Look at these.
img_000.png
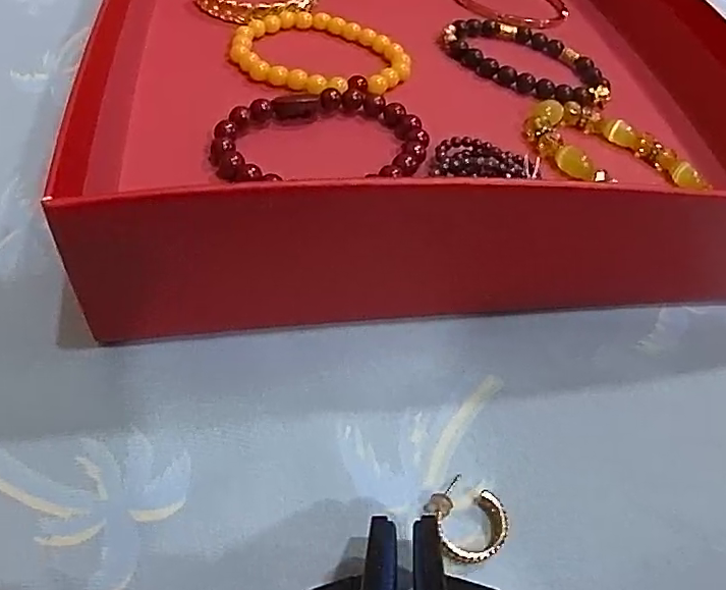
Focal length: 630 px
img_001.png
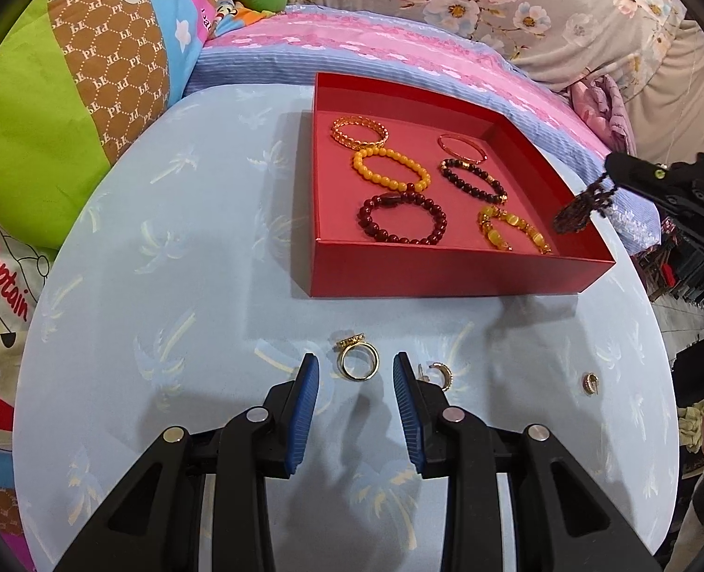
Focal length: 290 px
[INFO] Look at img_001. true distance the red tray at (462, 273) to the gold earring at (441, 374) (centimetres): 5.8
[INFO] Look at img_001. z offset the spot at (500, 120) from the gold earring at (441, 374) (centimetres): 13.9
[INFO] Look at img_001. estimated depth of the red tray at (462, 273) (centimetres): 14.9
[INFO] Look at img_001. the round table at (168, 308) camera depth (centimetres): 14.0
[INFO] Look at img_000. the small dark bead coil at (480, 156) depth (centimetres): 19.6
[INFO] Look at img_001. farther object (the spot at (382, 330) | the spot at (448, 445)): spot at (382, 330)
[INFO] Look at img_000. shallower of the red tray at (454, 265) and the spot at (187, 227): spot at (187, 227)
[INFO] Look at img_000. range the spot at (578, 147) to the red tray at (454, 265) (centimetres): 10.8
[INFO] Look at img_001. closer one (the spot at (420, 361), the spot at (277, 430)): spot at (277, 430)
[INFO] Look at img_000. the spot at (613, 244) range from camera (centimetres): 14.5
